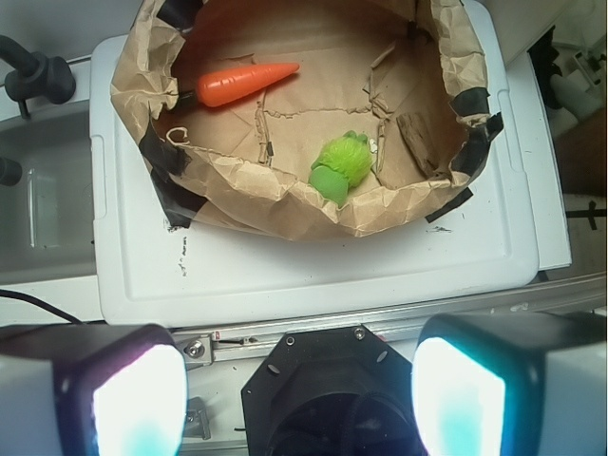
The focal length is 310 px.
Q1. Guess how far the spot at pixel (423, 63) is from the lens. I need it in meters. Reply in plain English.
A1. It's roughly 0.287 metres from the lens.

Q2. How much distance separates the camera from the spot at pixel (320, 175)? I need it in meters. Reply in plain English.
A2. It's roughly 0.280 metres from the lens.

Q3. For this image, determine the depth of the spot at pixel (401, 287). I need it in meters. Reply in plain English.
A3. I'd estimate 0.312 metres.

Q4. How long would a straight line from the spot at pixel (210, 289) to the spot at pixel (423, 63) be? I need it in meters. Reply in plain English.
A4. About 0.302 metres.

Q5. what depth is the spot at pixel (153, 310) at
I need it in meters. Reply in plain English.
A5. Around 0.317 metres.

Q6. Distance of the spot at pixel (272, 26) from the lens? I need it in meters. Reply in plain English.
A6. About 0.298 metres from the camera.

